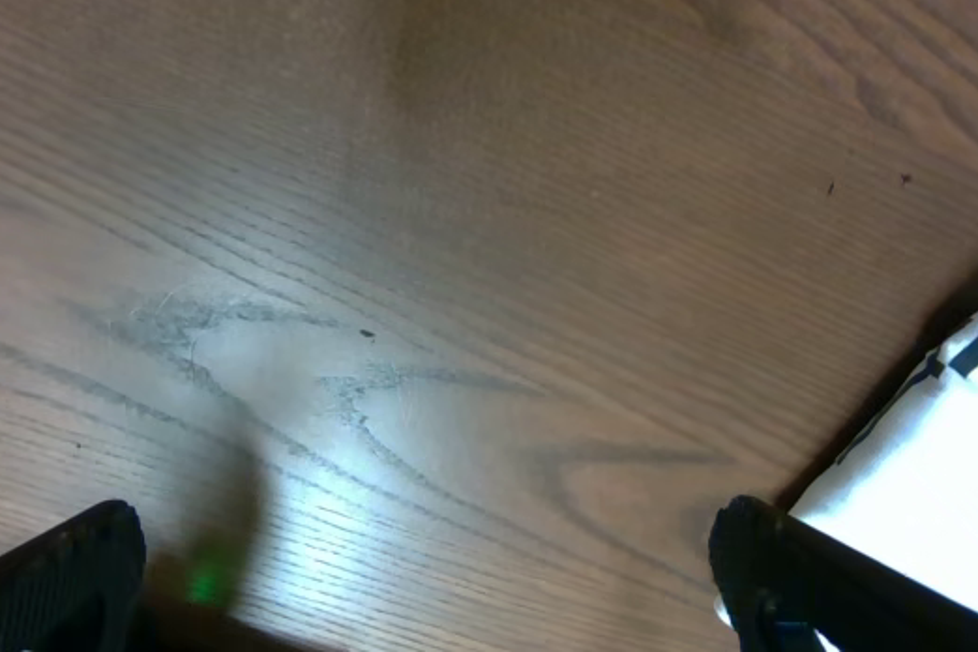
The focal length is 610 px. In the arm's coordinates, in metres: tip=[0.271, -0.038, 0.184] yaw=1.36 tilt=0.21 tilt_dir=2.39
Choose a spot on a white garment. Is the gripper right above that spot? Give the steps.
White garment: at (918, 495)
Where the gripper would land: (382, 272)
Offset right in the picture ~ 0.288 m
Offset up in the picture ~ -0.123 m
Picture right, in the arm's axes = (cos(yaw), sin(yaw)) = (cos(1.36), sin(1.36)) = (0.209, 0.978)
Picture up, in the arm's axes = (-sin(yaw), cos(yaw)) = (-0.978, 0.209)
Move = offset right * picture right + offset up * picture up = 0.288 * (0.209, 0.978) + (-0.123) * (-0.978, 0.209) = (0.180, 0.256) m
Goal = tip + move = (0.271, -0.038) + (0.180, 0.256) = (0.451, 0.218) m
Length of the move = sqrt(0.180**2 + 0.256**2) = 0.313 m
Lined up (within 0.02 m)? 0.313 >= 0.02, so no
